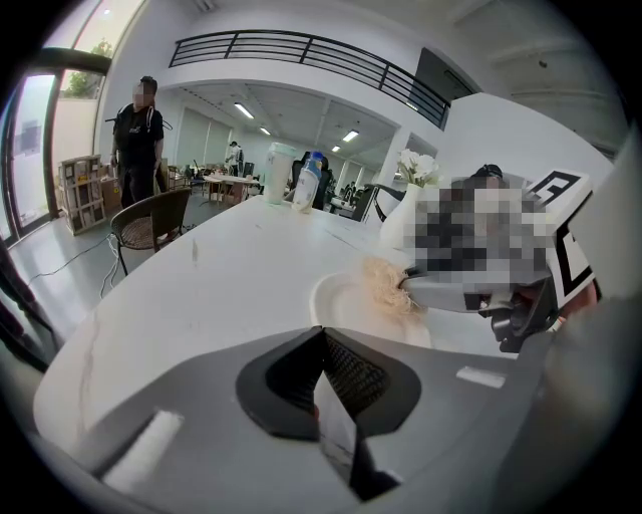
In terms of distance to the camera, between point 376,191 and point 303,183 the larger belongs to point 376,191.
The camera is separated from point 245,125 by 160.7in.
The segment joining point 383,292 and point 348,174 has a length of 215.0in.
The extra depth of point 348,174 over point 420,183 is 173.6in.
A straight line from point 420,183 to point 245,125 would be 253.3in long.
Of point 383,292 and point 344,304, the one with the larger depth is point 344,304.
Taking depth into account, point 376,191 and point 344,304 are 90.3in apart.
